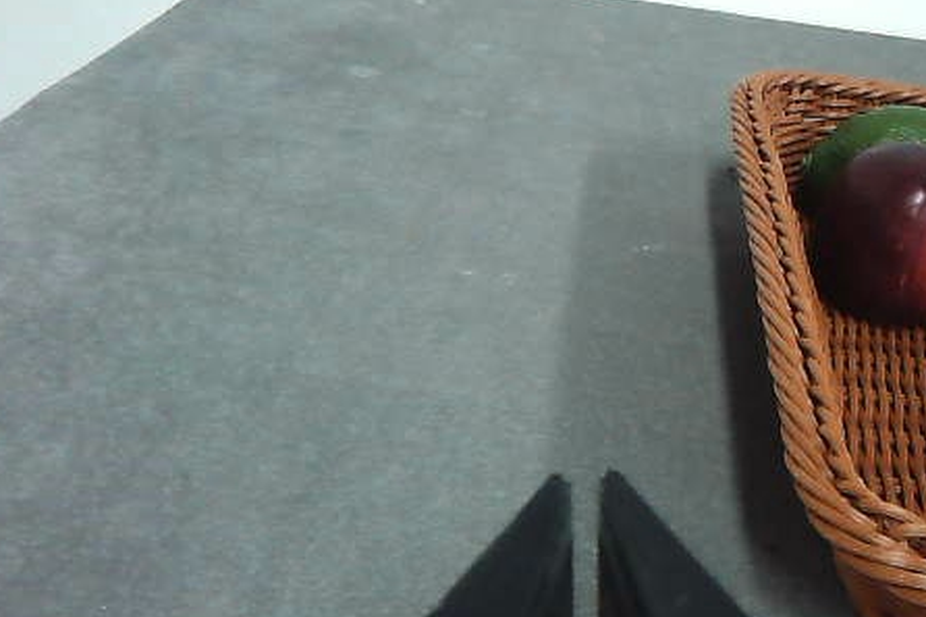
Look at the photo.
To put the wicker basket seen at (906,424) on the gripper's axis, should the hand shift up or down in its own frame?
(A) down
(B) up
A
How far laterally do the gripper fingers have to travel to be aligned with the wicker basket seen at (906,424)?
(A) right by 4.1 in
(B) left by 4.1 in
A
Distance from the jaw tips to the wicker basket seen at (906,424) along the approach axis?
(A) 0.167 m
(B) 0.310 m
A
